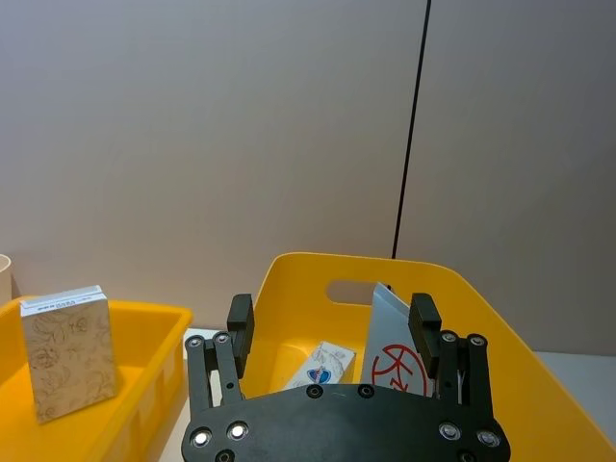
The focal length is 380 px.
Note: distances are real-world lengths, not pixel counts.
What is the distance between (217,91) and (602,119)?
0.41 m

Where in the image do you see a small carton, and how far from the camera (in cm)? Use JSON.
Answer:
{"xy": [320, 366], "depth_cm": 38.5}

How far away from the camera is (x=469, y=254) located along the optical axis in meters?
0.45

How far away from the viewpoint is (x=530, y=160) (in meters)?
0.42

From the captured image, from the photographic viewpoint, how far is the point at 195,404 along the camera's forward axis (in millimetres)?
125

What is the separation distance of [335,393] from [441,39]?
1.260 ft

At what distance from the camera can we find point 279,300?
418 mm

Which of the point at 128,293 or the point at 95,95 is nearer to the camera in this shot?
the point at 95,95

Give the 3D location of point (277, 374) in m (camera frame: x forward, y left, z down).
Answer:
(0.399, 0.034, 0.152)

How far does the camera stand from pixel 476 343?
14.8 centimetres

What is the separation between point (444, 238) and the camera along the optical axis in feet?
1.46

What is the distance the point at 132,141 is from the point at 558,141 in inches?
18.39

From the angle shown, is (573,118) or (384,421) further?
(573,118)

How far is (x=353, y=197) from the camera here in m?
0.43

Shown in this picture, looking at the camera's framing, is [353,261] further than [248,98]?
Yes

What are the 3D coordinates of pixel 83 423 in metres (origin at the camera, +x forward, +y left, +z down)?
(0.320, 0.193, 0.164)

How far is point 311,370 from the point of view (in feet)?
1.24

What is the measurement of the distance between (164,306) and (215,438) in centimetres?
29.7
